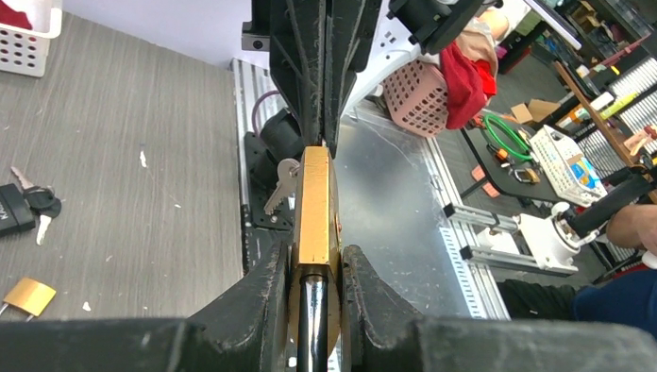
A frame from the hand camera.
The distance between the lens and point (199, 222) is 589 mm.
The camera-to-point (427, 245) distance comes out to 849 mm.
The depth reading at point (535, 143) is 1590 mm.
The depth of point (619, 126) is 2852 mm.
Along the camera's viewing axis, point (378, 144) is 976 mm out.
